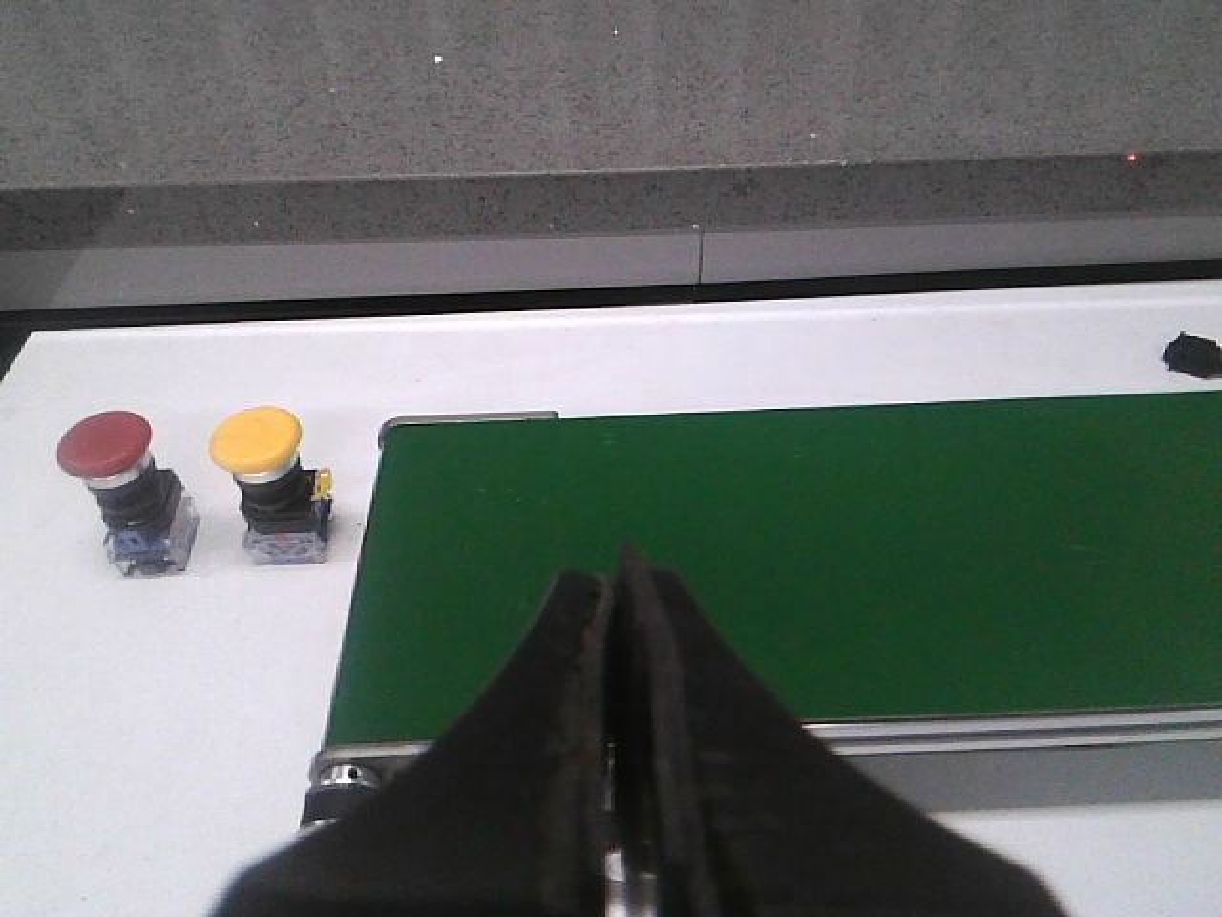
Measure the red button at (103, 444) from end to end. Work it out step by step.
Actual size: about 3.6 cm
Edges: (60, 444), (147, 444)
Size in pixels = 147 - 60 = 87 px
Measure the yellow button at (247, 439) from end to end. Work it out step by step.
Actual size: about 3.6 cm
Edges: (212, 439), (298, 439)
Size in pixels = 298 - 212 = 86 px
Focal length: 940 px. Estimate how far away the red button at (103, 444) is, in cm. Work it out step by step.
Depth = focal length * actual size / size in pixels = 940 * 3.6 / 87 = 38.9 cm
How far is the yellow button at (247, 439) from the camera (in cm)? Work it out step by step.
Depth = focal length * actual size / size in pixels = 940 * 3.6 / 86 = 39.3 cm
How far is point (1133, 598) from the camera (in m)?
0.347
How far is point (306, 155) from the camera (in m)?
0.537
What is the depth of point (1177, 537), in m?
0.366
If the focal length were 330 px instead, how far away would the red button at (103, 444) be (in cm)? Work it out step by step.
Depth = focal length * actual size / size in pixels = 330 * 3.6 / 87 = 13.7 cm
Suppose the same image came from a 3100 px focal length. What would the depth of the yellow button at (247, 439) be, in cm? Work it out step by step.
Depth = focal length * actual size / size in pixels = 3100 * 3.6 / 86 = 129.8 cm
